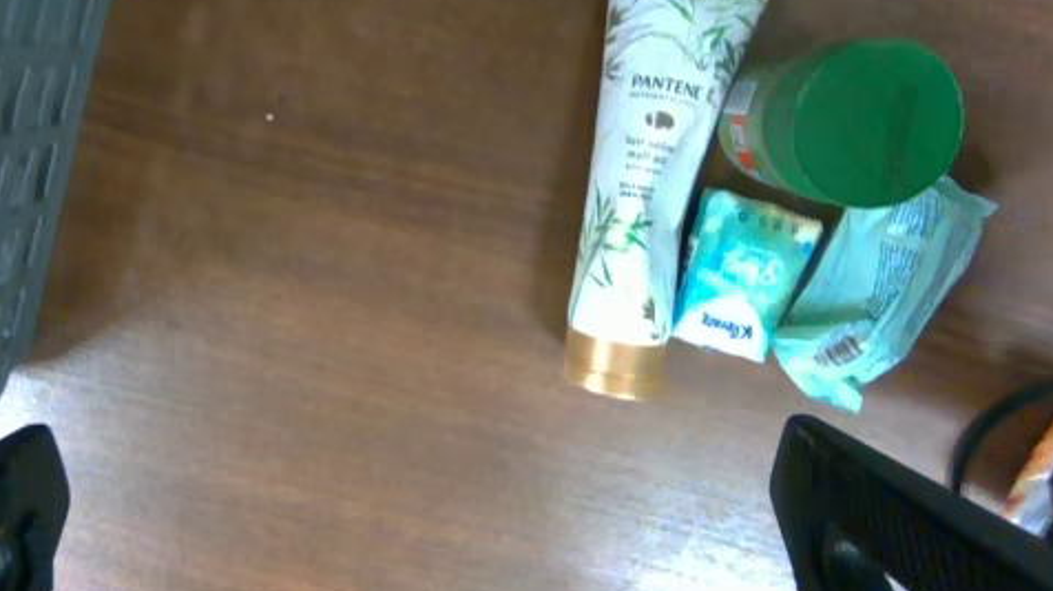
vertically in the picture, does the pale green pouch near x=897, y=257 go down or up to reach the green-lidded jar near x=843, y=118?
Answer: up
Is it left or right that the green-lidded jar near x=843, y=118 needs to move in order to be horizontally centred in the image?
Answer: left
Does the green-lidded jar near x=843, y=118 have a width below 0.03 m? Answer yes or no.
Answer: no
Can you confirm whether the pale green pouch near x=897, y=257 is wider than 0.1 m? Answer yes or no.
Answer: no
In which horizontal direction must the pale green pouch near x=897, y=257 be translated to be centred in the frame?
Answer: left
